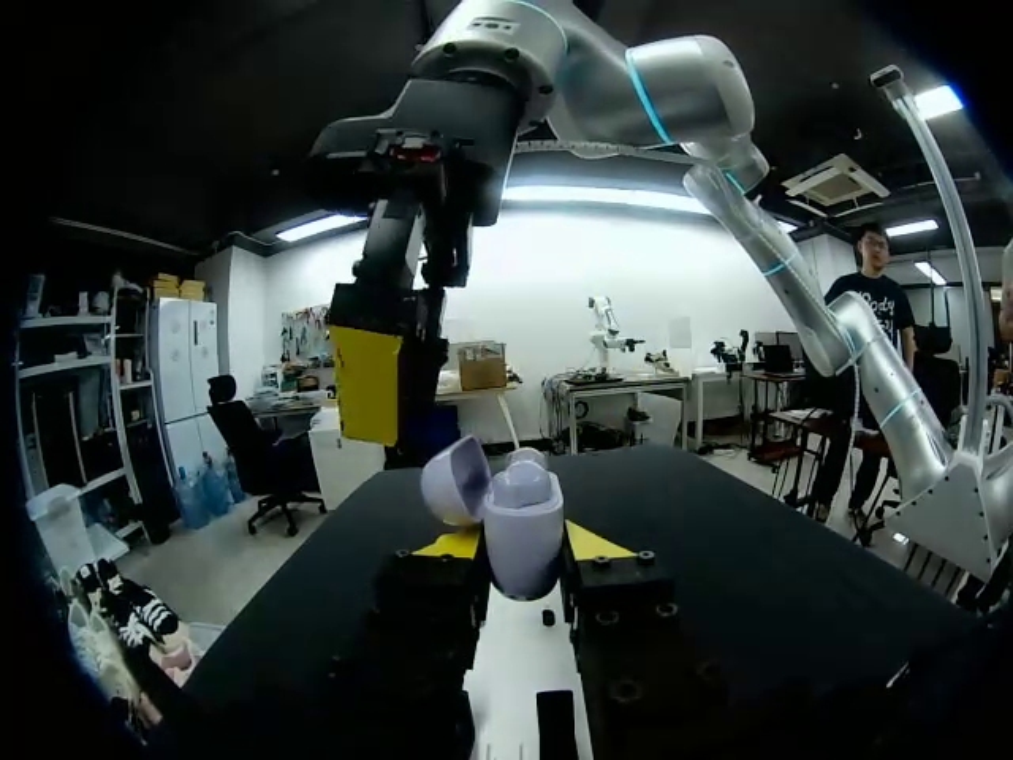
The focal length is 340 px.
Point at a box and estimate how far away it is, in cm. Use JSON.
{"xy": [480, 360], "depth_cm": 248.1}
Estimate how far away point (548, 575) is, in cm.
9.5
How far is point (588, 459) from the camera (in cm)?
69.9
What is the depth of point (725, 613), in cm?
21.5
